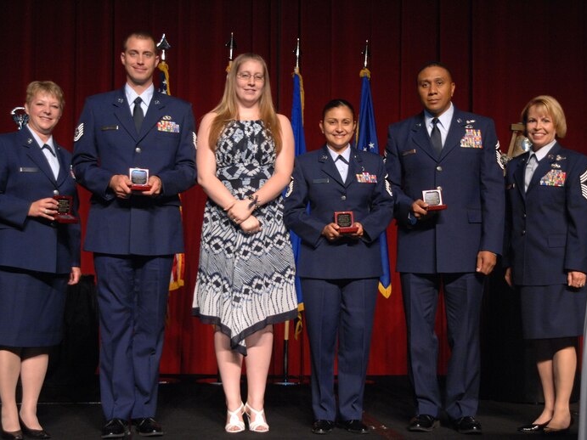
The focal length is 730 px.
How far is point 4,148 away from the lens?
11.0ft

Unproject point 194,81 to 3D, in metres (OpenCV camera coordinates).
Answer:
(-0.83, -1.16, 6.07)

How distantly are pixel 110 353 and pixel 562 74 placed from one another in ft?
15.6

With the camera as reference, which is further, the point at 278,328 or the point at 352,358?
the point at 278,328

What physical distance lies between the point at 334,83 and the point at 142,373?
3541 mm

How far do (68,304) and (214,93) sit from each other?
217cm

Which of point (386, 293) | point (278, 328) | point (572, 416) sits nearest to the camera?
point (572, 416)

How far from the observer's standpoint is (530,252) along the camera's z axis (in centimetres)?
365

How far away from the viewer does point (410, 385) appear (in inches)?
143

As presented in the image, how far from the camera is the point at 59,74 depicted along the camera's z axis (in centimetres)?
609

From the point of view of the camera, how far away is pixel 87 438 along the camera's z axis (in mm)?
3259

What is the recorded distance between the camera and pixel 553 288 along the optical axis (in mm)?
3595

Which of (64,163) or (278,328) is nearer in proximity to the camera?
(64,163)

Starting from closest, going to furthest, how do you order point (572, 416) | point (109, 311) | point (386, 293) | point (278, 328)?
point (109, 311)
point (572, 416)
point (386, 293)
point (278, 328)

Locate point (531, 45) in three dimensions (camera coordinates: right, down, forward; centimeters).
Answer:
(205, -151, 628)

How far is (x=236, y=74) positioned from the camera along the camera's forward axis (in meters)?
3.49

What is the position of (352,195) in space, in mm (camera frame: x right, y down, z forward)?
(287, -119, 3560)

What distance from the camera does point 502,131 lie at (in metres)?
6.25

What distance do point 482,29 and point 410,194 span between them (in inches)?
124

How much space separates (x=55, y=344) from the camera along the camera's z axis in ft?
11.2

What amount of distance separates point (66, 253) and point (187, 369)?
8.92 feet

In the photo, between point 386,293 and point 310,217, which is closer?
point 310,217

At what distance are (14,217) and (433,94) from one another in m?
2.09
